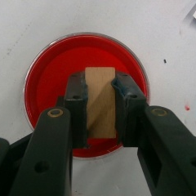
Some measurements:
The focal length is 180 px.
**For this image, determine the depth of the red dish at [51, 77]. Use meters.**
0.111 meters

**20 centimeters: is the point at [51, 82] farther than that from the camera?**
no

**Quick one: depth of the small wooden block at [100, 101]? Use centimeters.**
9.8 centimeters

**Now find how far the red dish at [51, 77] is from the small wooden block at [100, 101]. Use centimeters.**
3.7 centimeters

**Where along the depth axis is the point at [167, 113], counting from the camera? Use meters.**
0.079 meters

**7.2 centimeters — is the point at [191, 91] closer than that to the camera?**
no

